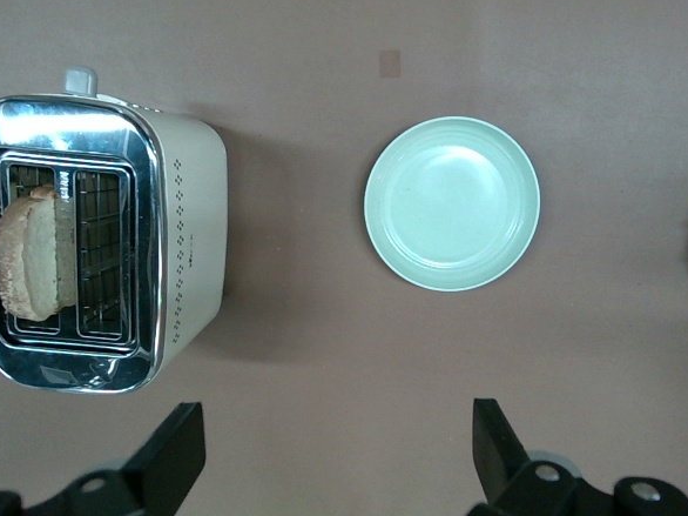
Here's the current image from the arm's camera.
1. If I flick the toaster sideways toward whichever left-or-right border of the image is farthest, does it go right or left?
right
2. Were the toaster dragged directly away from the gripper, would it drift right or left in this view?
left
